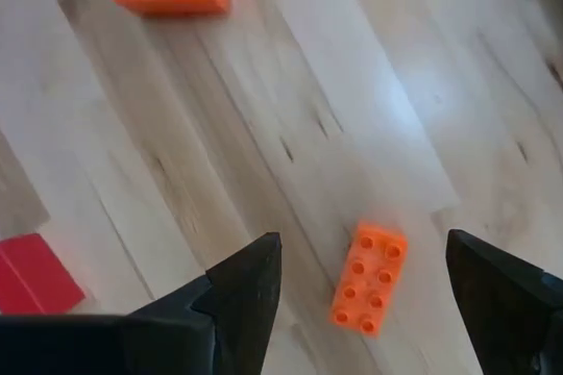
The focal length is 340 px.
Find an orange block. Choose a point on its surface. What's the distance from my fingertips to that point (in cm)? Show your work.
Where the fingertips would meet: at (361, 247), depth ~ 10.9 cm
Orange block: at (368, 278), depth ~ 19.9 cm
Ahead = object depth - fingertip depth = 19.9 - 10.9 = 9.0 cm
Right of the fingertips ~ 1.3 cm
Down from the fingertips ~ 3.4 cm
Distance = sqrt(ahead**2 + right**2 + down**2) = sqrt(9.0**2 + 1.3**2 + 3.4**2) = 9.7 cm
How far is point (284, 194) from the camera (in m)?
0.222
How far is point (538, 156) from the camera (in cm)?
20.0
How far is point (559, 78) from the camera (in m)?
0.194
